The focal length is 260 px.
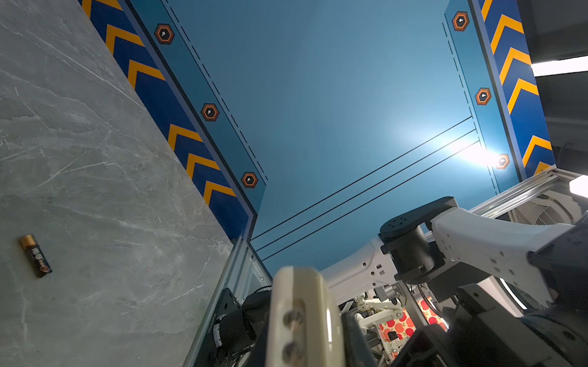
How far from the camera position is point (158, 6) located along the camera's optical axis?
0.638 metres

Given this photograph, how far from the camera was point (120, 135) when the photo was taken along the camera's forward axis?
506mm

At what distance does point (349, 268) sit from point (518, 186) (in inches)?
26.78

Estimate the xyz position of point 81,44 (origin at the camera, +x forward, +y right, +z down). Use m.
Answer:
(0.518, -0.400, -0.248)

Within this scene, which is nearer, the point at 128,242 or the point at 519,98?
the point at 128,242

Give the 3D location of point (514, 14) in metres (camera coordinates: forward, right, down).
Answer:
(0.625, 0.561, -0.401)

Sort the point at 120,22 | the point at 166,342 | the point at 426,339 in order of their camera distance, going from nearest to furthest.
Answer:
the point at 426,339 < the point at 166,342 < the point at 120,22

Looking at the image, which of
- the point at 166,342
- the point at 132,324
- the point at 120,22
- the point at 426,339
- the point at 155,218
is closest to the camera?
the point at 426,339

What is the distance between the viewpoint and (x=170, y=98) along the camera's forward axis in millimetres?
692

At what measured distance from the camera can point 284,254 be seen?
0.818 meters

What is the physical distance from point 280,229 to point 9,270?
0.577 meters

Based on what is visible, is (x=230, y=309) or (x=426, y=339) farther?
(x=230, y=309)

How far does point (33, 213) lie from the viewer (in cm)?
31.1

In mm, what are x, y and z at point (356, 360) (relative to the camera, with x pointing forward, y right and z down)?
(72, 17, 45)

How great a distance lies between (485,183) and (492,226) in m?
0.567

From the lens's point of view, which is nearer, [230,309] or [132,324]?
[132,324]

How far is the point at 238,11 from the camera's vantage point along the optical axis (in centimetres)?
63.8

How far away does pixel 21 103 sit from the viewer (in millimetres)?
356

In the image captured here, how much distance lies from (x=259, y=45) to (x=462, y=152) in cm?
62.5

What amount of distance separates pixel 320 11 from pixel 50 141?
584 mm

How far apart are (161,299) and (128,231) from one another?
11.1cm

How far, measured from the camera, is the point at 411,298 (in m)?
0.919

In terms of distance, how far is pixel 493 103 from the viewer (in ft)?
2.260
